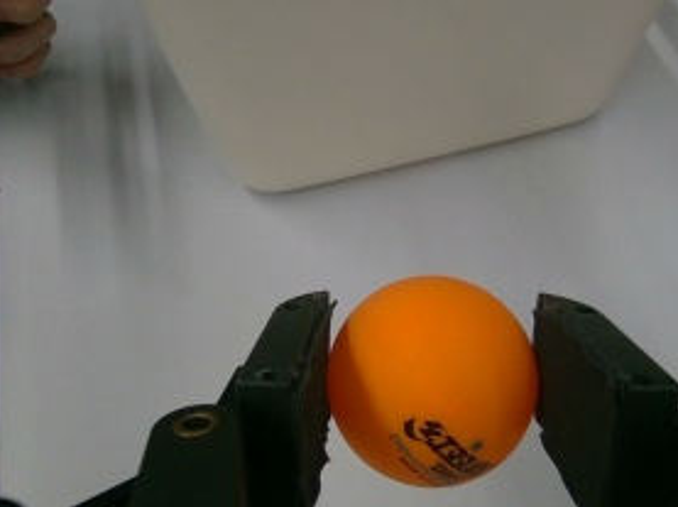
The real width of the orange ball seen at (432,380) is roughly 3.6 centimeters.
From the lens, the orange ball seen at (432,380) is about 8.2 centimeters away.
